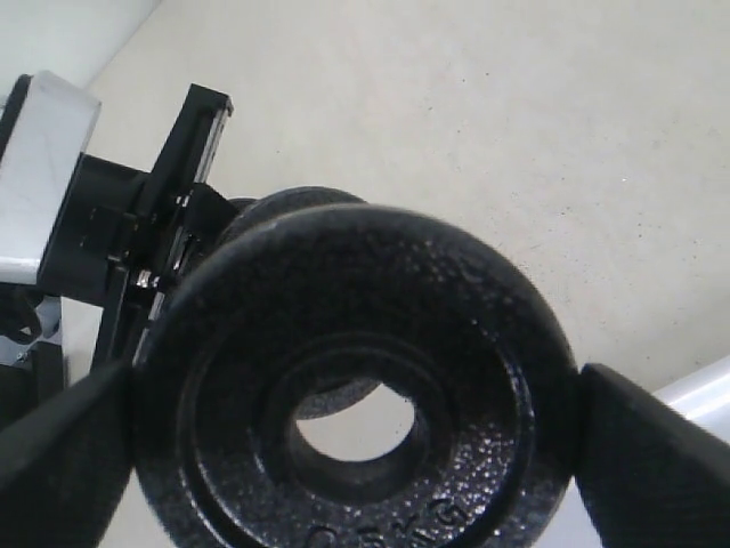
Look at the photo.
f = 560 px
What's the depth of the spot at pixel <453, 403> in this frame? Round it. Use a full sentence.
The camera depth at the spot at pixel <453, 403> is 4 inches.

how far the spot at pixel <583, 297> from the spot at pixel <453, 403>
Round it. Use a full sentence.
The straight-line distance between the spot at pixel <583, 297> and the spot at pixel <453, 403> is 9 inches.

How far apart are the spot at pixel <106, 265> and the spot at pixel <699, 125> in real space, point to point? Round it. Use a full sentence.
Measured point to point, the spot at pixel <106, 265> and the spot at pixel <699, 125> are 12 inches apart.

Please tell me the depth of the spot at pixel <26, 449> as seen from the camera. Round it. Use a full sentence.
The image puts the spot at pixel <26, 449> at a depth of 3 inches.

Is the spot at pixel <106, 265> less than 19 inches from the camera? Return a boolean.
True

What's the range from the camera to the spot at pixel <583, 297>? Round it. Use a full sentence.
The spot at pixel <583, 297> lies at roughly 12 inches from the camera.

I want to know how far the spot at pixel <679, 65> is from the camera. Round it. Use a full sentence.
Along the camera's viewing axis, the spot at pixel <679, 65> is 12 inches out.

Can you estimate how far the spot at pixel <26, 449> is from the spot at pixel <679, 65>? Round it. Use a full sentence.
The spot at pixel <679, 65> and the spot at pixel <26, 449> are 14 inches apart.

